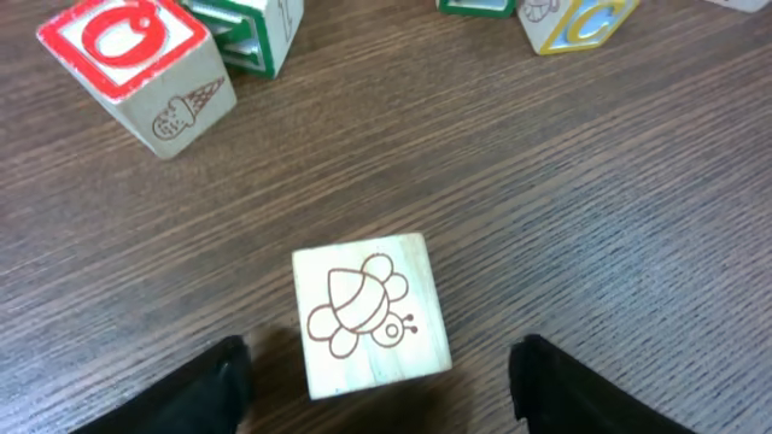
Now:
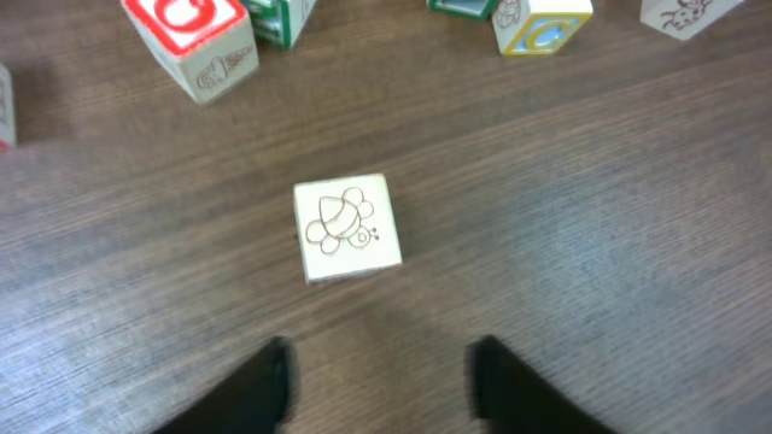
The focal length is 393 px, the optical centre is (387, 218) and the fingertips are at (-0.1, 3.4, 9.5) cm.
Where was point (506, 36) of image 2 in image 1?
[541, 31]
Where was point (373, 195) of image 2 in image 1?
[407, 265]
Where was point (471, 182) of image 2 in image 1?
[525, 218]
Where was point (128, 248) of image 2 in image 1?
[76, 365]
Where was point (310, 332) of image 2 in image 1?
out of view
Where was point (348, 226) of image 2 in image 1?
[372, 313]
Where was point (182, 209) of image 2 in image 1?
[148, 301]
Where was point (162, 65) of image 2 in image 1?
[113, 117]
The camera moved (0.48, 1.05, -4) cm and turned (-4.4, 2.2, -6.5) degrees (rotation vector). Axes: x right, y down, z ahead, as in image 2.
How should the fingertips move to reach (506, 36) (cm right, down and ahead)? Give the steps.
Same point in image 1: (541, 31)
Lens distortion: small
Without the rotation = (541, 31) rotated by (4.4, -2.2, 6.5) degrees = (552, 14)
Disparity in x = 552 - 506 = 46 px
Pixels from centre = 552 - 387 = 165 px
Depth = (focal length * move right - pixels from centre * move ahead) / disparity = (393 * 0.48 - 165 * (-4)) / 46 = (188.64 - (-660)) / 46 = 848.64 / 46 = 18.4 cm
Right of the camera = (x - centre x) * depth / focal length = (506 - 387) * 18.4 / 393 = 5.6 cm
Down from the camera = (y - centre y) * depth / focal length = (36 - 218) * 18.4 / 393 = -8.5 cm
From the fingertips = (right, down, depth) - fingertips = (5.6, -8.5, 18.4) - (-0.1, 3.4, 9.5) = (5.7, -11.9, 8.9) cm
Between the fingers? no
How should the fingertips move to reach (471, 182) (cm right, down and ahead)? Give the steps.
Same point in image 1: (525, 218)
Lens distortion: small
Without the rotation = (525, 218) rotated by (4.4, -2.2, 6.5) degrees = (509, 203)
Disparity in x = 509 - 471 = 38 px
Pixels from centre = 509 - 387 = 122 px
Depth = (focal length * move right - pixels from centre * move ahead) / disparity = (393 * 0.48 - 122 * (-4)) / 38 = (188.64 - (-488)) / 38 = 676.64 / 38 = 17.8 cm
Right of the camera = (x - centre x) * depth / focal length = (471 - 387) * 17.8 / 393 = 3.8 cm
Down from the camera = (y - centre y) * depth / focal length = (182 - 218) * 17.8 / 393 = -1.6 cm
From the fingertips = (right, down, depth) - fingertips = (3.8, -1.6, 17.8) - (-0.1, 3.4, 9.5) = (3.9, -5.0, 8.3) cm
Between the fingers? no
